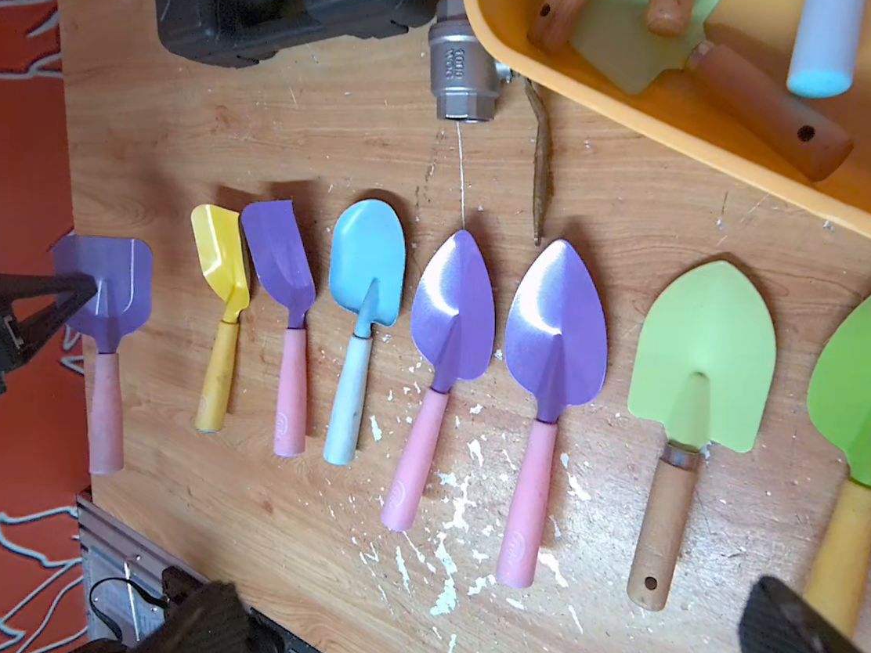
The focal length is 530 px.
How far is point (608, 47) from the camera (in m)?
0.300
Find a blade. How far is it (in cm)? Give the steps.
Pixel: (454, 296)
Edge pixels: (443, 245), (460, 379)
Apparent size = √((460 - 443)² + (379 - 245)²) = 135 px
Physical size ≈ 9.1 cm
Distance from the camera = focal length · physical size / apparent size = 530 · 9.1 / 135 = 35.7 cm
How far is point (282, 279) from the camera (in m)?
0.448
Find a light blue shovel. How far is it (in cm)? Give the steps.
Pixel: (365, 237)
Edge pixels: (349, 463), (373, 199)
Apparent size = √((373 - 349)² + (463 - 199)²) = 265 px
Physical size ≈ 19.9 cm
Distance from the camera = focal length · physical size / apparent size = 530 · 19.9 / 265 = 39.8 cm
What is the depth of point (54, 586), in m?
0.720
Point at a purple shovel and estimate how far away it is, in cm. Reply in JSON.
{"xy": [558, 329], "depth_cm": 33.9}
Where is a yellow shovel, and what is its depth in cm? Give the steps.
Pixel: (214, 225)
Edge pixels: (219, 207), (223, 422)
Apparent size = √((223 - 219)² + (422 - 207)²) = 215 px
Physical size ≈ 19.1 cm
Distance from the camera = focal length · physical size / apparent size = 530 · 19.1 / 215 = 47.1 cm
